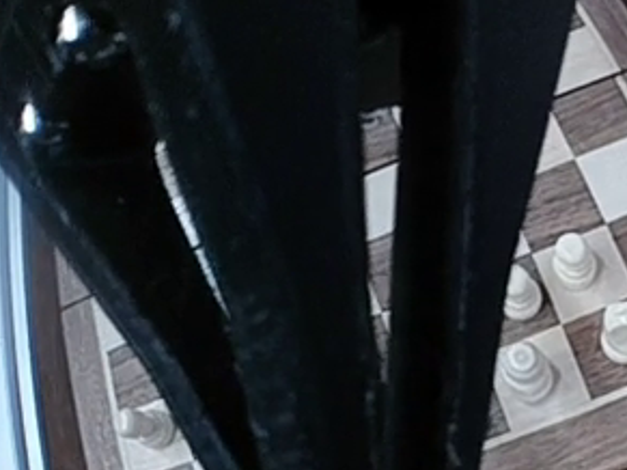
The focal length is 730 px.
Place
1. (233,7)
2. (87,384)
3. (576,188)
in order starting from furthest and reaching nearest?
(87,384) > (576,188) > (233,7)

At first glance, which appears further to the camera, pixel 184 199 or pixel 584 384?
pixel 584 384

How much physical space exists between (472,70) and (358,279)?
0.078 feet

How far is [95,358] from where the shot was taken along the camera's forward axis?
316mm

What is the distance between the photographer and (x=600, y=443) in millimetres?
231

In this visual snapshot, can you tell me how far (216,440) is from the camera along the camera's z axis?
0.077 meters

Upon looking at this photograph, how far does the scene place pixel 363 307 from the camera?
0.063 meters

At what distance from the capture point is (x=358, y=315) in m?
0.063

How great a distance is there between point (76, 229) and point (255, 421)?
34 millimetres

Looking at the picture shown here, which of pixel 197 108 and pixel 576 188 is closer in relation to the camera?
pixel 197 108

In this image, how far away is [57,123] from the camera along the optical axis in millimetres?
83

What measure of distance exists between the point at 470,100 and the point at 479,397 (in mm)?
31

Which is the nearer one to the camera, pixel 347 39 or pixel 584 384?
pixel 347 39

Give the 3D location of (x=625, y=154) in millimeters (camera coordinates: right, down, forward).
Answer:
(120, -32, 264)

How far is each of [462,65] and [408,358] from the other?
0.101 feet

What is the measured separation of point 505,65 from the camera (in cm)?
7.1

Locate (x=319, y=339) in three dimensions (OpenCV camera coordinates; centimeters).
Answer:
(0.1, 0.9, 6.1)

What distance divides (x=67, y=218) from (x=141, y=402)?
230 millimetres

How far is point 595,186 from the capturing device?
0.865 feet

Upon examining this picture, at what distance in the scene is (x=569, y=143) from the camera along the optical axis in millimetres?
273

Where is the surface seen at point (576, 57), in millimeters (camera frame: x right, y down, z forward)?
(108, -76, 286)

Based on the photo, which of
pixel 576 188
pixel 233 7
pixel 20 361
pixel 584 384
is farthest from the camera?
pixel 20 361

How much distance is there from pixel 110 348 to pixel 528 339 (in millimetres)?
179
